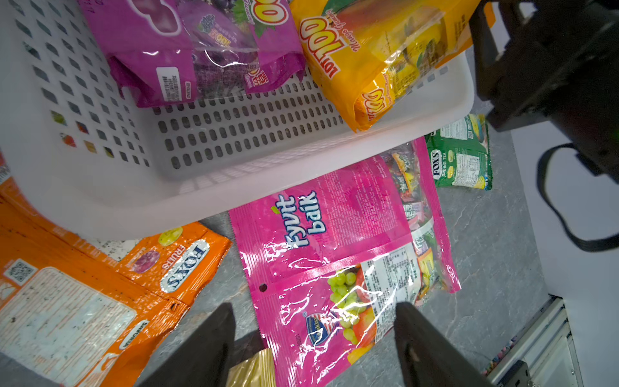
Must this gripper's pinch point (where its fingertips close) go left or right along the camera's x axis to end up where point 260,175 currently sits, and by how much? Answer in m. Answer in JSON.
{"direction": "left", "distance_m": 0.030}

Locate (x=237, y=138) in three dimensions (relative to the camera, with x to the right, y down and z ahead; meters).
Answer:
(-0.075, -0.050, 0.220)

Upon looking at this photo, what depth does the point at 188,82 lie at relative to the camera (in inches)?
6.35

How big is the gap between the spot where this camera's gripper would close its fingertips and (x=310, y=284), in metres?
0.133

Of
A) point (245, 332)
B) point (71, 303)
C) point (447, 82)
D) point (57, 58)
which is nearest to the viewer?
point (57, 58)

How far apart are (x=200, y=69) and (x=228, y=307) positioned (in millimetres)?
154

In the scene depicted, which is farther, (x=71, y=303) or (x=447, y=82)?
(x=447, y=82)

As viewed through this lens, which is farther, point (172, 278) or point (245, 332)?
point (245, 332)

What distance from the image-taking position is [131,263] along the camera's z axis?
16.0 centimetres

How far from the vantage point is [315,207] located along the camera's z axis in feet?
0.730

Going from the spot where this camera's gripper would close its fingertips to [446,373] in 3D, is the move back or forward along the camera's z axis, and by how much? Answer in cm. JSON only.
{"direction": "back", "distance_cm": 3.6}

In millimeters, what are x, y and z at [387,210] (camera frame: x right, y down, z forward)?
(83, 20, 238)

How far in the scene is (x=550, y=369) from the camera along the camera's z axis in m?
0.435

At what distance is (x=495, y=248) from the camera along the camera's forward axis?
0.409 m

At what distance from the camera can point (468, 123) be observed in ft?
1.191

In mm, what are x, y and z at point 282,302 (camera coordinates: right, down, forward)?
(-29, 104, 216)

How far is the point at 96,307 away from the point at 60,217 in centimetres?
9.8

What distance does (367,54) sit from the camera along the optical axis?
160mm

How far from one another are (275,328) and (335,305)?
0.063 meters

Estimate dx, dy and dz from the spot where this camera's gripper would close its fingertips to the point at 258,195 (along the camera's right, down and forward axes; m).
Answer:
(-0.031, -0.048, 0.030)

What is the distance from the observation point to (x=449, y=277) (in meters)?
0.297

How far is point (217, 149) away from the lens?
0.213 meters

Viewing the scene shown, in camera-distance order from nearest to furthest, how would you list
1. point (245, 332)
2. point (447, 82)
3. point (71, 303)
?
point (71, 303), point (245, 332), point (447, 82)

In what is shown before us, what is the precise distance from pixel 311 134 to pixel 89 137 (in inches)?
7.36

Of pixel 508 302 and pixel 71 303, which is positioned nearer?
pixel 71 303

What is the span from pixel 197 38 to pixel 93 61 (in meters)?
0.071
